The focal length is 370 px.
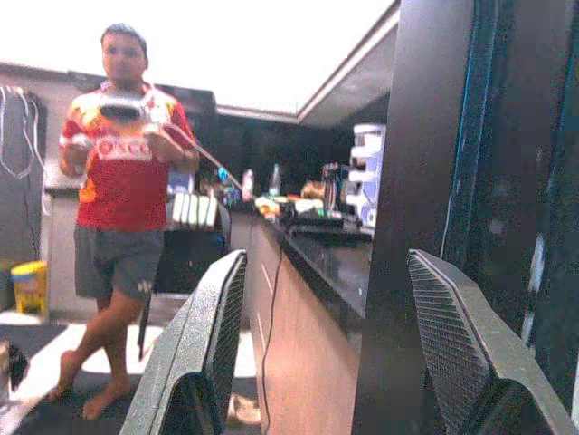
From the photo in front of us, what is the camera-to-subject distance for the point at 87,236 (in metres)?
1.236

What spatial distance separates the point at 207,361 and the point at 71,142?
4.432 feet

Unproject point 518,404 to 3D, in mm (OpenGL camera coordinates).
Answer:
(40, -34, -64)

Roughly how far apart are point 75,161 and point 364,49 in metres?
1.004

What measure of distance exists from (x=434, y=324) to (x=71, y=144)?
53.17 inches

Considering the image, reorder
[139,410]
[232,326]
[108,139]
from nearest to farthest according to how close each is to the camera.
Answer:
[139,410] < [232,326] < [108,139]

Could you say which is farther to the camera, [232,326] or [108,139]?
[108,139]

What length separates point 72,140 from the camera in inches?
47.41

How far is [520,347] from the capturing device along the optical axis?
0.070 metres

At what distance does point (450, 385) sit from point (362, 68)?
1.322m

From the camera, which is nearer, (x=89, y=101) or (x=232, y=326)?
(x=232, y=326)

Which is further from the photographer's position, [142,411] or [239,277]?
[239,277]

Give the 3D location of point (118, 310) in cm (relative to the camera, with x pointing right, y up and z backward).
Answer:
(-56.7, -32.9, -121.5)

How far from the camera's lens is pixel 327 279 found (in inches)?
22.63

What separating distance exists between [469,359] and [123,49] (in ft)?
4.546

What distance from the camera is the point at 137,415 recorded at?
0.063 m

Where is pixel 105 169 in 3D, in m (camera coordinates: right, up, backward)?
(-0.611, 0.136, -1.215)

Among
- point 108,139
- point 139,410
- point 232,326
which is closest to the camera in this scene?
point 139,410

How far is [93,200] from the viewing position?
4.016 feet

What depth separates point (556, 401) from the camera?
60 millimetres

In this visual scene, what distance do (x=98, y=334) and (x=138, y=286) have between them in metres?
0.230

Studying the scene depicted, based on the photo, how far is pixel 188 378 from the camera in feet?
0.216

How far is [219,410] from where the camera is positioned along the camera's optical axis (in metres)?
0.069
